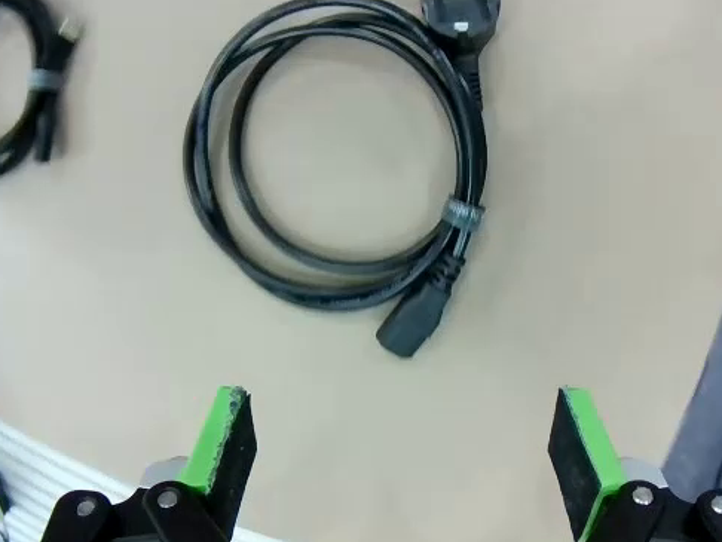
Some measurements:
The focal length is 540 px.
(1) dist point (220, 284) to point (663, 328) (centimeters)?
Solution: 24.9cm
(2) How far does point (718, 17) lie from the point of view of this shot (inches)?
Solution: 8.6in
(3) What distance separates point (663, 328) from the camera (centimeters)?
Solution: 25.9cm
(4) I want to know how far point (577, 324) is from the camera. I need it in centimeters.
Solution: 26.8cm
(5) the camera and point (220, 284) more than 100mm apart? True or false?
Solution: true
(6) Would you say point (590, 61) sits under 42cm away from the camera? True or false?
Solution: true
